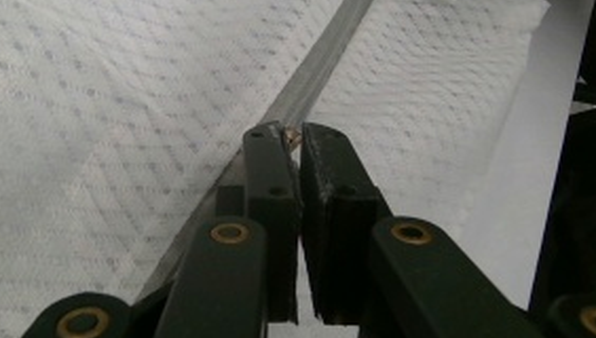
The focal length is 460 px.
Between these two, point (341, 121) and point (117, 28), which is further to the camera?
point (341, 121)

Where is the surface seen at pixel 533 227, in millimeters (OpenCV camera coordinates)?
(107, 27, 225)

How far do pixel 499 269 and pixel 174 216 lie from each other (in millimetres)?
147

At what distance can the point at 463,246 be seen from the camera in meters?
0.195

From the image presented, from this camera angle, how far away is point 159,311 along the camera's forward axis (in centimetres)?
6.5

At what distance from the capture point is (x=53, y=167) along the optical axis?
0.359 feet

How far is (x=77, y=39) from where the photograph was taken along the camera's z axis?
11.9cm

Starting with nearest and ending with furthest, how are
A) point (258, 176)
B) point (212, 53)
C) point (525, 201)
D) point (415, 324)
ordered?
point (415, 324), point (258, 176), point (212, 53), point (525, 201)

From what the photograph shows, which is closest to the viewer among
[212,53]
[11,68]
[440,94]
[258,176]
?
[258,176]

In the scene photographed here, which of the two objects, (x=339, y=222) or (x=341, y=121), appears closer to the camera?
(x=339, y=222)

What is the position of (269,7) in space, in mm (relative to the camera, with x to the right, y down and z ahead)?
(-10, -56, 157)

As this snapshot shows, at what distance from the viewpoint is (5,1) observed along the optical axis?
0.110 metres

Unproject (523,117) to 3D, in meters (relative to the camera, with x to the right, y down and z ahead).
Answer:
(0.109, -0.026, 0.238)

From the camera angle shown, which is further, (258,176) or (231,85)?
(231,85)

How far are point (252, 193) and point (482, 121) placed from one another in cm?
12.6

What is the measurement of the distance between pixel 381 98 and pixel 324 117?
0.081 feet

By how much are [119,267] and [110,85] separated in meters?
0.049

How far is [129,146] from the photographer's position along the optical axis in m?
0.122

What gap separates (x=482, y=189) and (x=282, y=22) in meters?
0.115

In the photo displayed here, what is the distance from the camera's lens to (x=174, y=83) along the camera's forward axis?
0.132m

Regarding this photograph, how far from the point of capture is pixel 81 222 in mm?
111

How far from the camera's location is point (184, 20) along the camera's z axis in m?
0.138

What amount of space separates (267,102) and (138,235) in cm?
5.9
